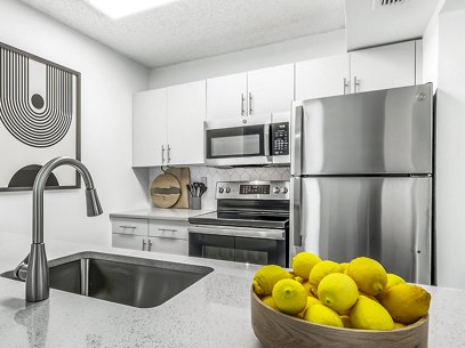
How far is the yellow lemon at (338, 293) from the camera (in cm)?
49.3
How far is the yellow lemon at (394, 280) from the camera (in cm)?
56.0
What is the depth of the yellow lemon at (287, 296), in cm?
50.9
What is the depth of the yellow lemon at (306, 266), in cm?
64.3
